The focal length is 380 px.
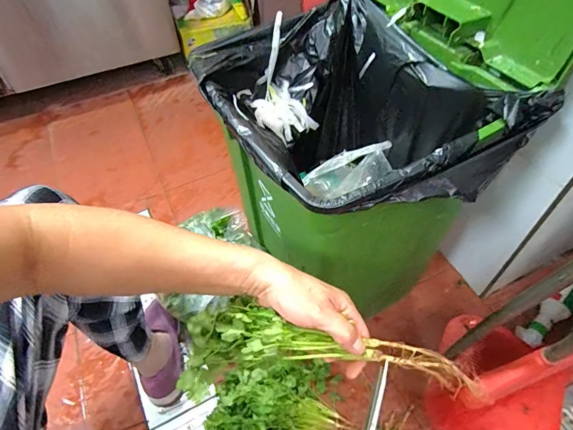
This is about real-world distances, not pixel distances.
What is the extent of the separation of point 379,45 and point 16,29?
1.222 meters

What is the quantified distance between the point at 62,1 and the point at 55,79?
30.5 cm

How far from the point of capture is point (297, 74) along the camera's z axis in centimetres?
69.7

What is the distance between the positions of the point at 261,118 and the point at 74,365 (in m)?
0.697

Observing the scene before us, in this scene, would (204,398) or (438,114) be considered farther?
(204,398)

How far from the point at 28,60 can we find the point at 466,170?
4.839 feet

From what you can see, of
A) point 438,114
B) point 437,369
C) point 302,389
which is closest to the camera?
point 437,369

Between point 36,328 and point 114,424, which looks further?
point 114,424

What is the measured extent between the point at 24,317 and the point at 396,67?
647 millimetres

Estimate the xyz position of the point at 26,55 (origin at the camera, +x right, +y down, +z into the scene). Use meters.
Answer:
(-0.886, -0.541, 1.297)

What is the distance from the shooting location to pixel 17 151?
4.596ft

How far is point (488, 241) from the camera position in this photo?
0.817 metres

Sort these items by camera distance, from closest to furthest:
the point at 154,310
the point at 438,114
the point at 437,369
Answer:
the point at 437,369
the point at 438,114
the point at 154,310

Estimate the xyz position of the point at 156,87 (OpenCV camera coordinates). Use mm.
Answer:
(-537, -527, 1578)

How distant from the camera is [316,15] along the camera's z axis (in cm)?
66.1

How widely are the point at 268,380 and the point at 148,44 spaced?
1.272 meters

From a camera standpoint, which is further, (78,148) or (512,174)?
(78,148)

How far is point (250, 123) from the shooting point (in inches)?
19.53

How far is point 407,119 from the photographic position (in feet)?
2.219

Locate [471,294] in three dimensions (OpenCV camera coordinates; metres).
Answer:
(0.452, 0.194, 0.930)

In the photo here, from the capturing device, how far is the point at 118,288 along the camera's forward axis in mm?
356

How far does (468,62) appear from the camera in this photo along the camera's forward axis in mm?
562

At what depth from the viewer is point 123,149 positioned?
1.406 metres
